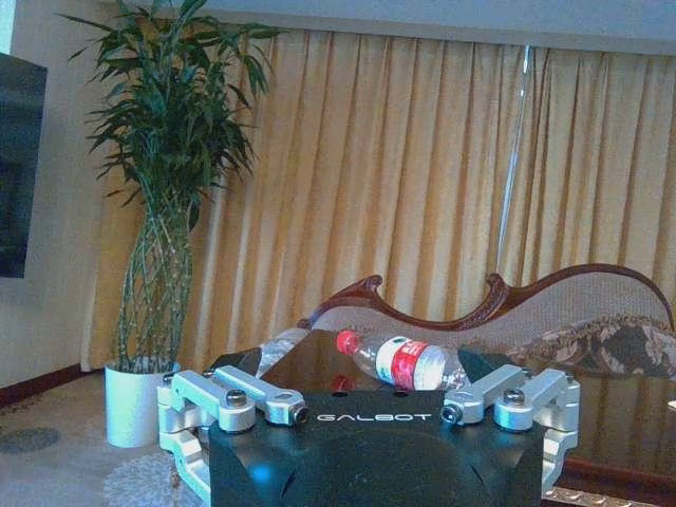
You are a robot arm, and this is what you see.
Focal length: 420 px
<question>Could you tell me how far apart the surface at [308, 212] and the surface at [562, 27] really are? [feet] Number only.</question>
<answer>5.6</answer>
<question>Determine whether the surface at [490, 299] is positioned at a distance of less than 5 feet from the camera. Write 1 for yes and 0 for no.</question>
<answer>0</answer>
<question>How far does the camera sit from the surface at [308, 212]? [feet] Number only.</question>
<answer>8.4</answer>
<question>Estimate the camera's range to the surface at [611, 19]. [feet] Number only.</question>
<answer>6.8</answer>
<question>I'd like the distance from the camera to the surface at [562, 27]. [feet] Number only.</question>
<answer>7.2</answer>
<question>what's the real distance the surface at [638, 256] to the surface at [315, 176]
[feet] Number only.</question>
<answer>6.4</answer>
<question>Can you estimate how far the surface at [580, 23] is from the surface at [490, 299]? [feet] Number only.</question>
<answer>5.0</answer>
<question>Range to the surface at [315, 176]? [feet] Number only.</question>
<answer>8.4</answer>
